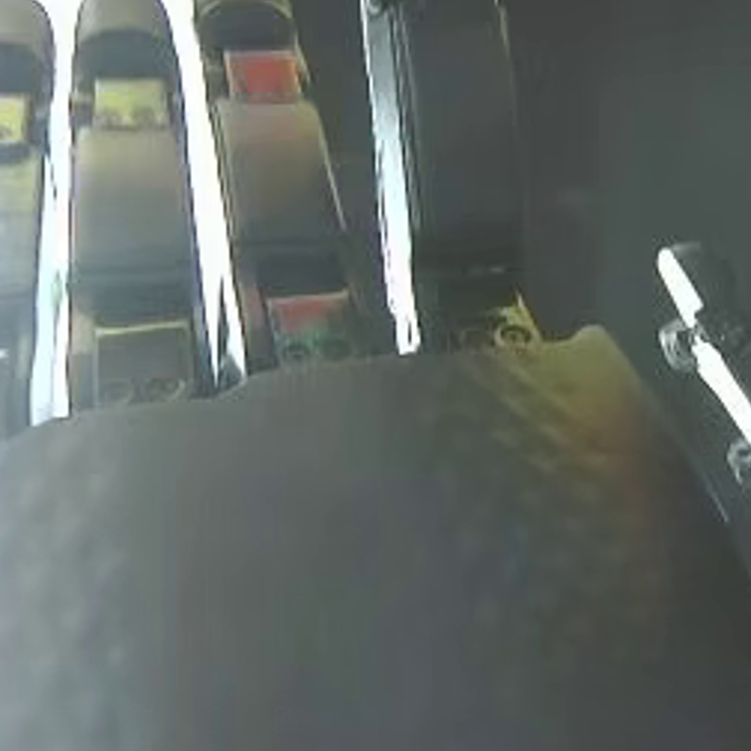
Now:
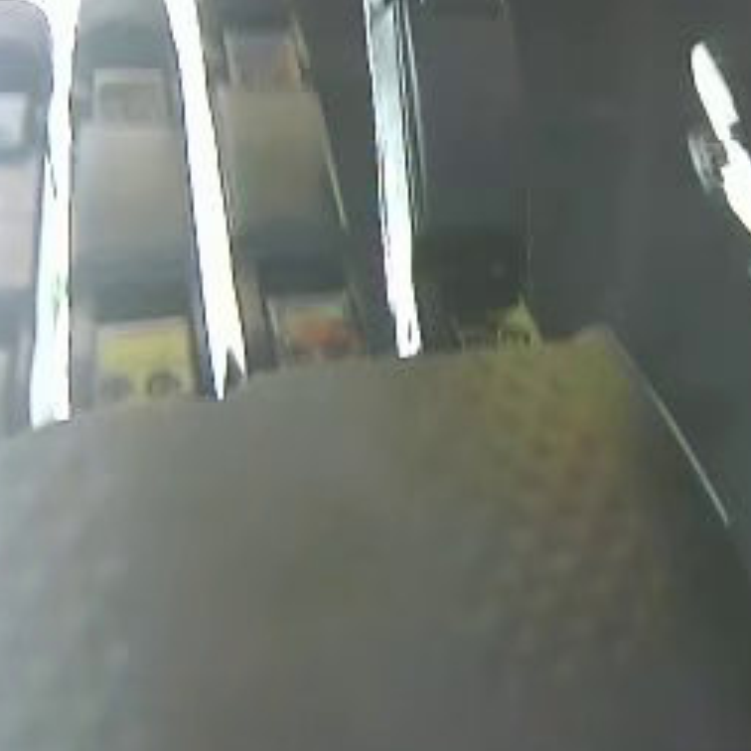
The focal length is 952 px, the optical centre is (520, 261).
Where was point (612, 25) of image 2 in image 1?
[585, 174]
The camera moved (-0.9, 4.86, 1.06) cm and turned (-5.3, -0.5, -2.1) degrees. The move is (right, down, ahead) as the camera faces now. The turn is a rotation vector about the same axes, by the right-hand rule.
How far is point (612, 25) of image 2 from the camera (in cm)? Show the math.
Match in image 1: (585, 174)
Lens distortion: small
With the camera's turn undone = (585, 174) rotated by (5.3, 0.5, 2.1) degrees = (599, 87)
Parallax in y = 87 - 25 = 62 px
Pixels from centre = 87 - 261 = -174 px
Depth = (focal length * move down - pixels from centre * move ahead) / parallax = (952 * 4.86 - (-174) * 1.06) / 62 = (4626.72 - (-184.44)) / 62 = 4811.16 / 62 = 77.6 cm
